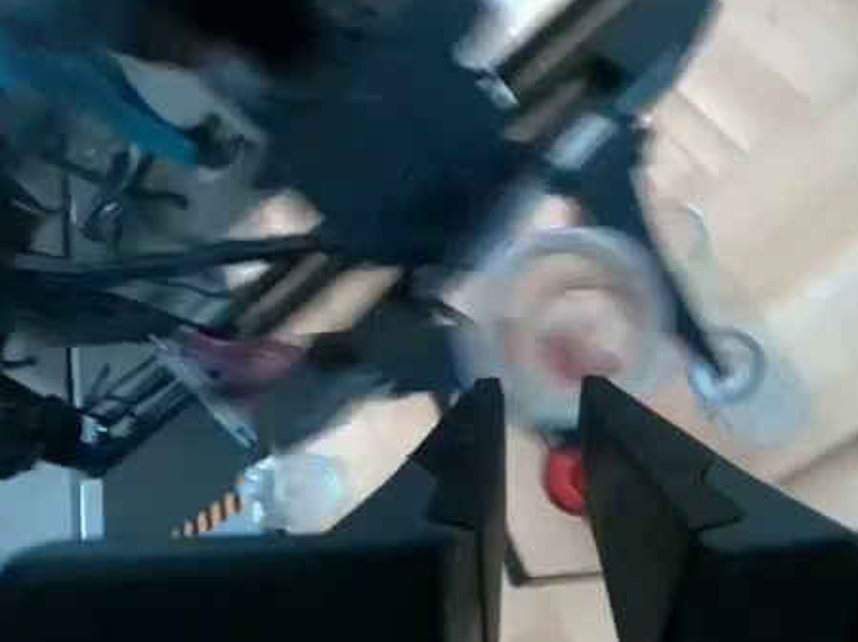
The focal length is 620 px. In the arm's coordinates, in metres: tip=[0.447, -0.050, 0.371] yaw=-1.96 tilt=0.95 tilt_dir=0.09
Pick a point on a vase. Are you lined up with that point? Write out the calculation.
Vase: pixel (579, 329)
Where the gripper would land if lowered vertically: (796, 549)
Offset right in the image ~ -0.017 m
Offset up in the image ~ 0.045 m
Image right, in the arm's axes = (cos(yaw), sin(yaw)) = (cos(-1.96), sin(-1.96)) = (-0.379, -0.925)
Image up, in the arm's axes = (-sin(yaw), cos(yaw)) = (0.925, -0.379)
Move = offset right * image right + offset up * image up = -0.017 * (-0.379, -0.925) + 0.045 * (0.925, -0.379) = (0.048, -0.001) m
Target = tip + move = (0.447, -0.050) + (0.048, -0.001) = (0.495, -0.051) m
Length of the move = sqrt(0.048**2 + (-0.001)**2) = 0.048 m
Lined up (within 0.02 m)? 0.048 >= 0.02, so no
